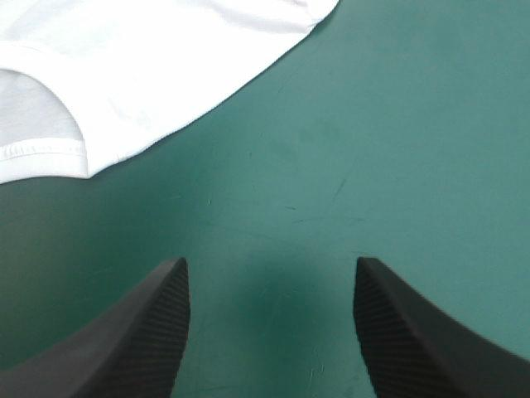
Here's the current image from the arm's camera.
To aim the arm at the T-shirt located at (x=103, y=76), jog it 12 centimeters to the left and 4 centimeters up.
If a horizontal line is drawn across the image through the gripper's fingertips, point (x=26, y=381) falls below it.
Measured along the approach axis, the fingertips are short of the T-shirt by 21 centimeters.
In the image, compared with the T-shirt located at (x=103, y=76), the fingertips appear lower.
